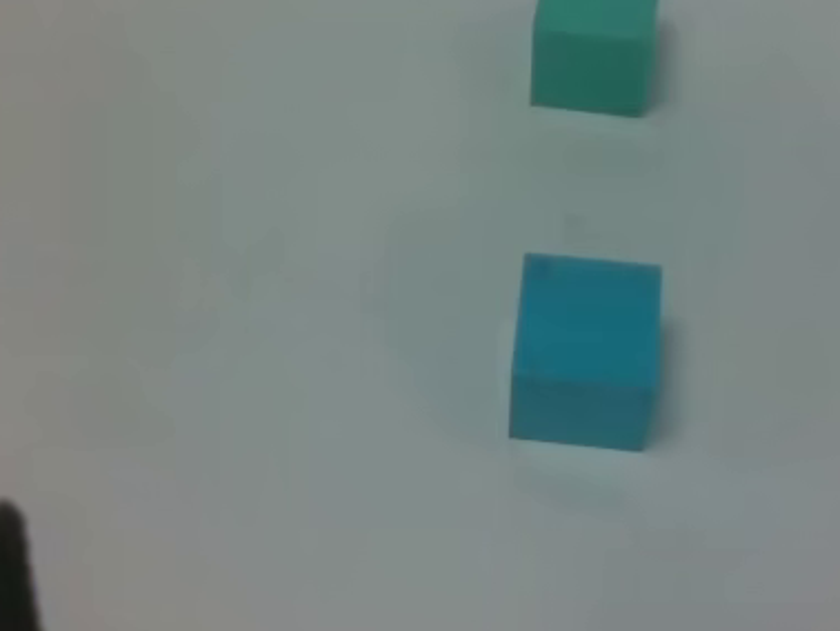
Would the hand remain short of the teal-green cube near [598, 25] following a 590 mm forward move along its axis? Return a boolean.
False
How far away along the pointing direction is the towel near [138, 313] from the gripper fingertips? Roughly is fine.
No towel in view, so I can't say.
